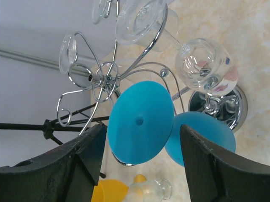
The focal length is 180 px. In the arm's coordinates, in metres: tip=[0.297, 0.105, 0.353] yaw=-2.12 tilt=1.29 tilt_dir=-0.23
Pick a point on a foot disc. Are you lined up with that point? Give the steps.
Foot disc: at (140, 120)
Where the gripper would land if lowered vertically: (148, 128)
Offset right in the picture ≈ -0.011 m
Offset up in the picture ≈ 0.008 m
Picture right, in the arm's axes = (cos(yaw), sin(yaw)) = (cos(-2.12), sin(-2.12)) = (-0.522, -0.853)
Picture up, in the arm's axes = (-sin(yaw), cos(yaw)) = (0.853, -0.522)
Move = offset right × picture right + offset up × picture up = -0.011 × (-0.522, -0.853) + 0.008 × (0.853, -0.522) = (0.013, 0.005) m
Goal = tip + move = (0.297, 0.105) + (0.013, 0.005) = (0.310, 0.110) m
Distance to move = √(0.013² + 0.005²) = 0.014 m
Lined up (within 0.02 m)? 0.014 < 0.02, so yes
